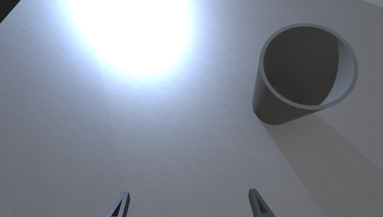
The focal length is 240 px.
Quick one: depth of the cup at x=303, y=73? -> 24.1cm
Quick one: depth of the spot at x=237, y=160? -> 26.7cm
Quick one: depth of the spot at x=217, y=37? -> 31.2cm
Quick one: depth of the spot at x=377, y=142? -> 26.0cm
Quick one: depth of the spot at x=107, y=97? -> 30.1cm
